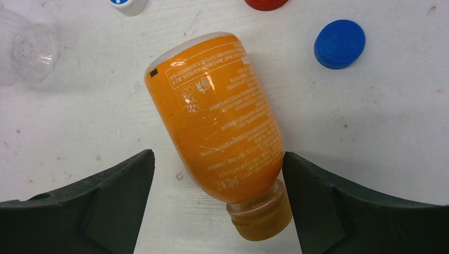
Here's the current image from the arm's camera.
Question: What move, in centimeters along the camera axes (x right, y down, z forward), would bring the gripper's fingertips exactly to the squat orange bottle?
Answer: -0.5, -3.6, -3.9

